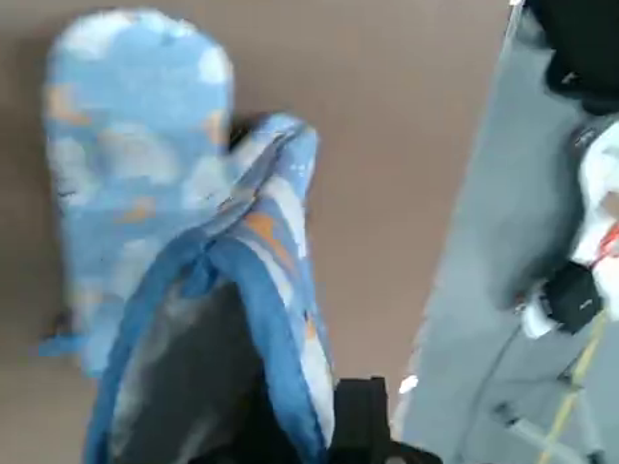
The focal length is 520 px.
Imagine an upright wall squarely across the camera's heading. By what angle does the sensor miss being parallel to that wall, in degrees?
53
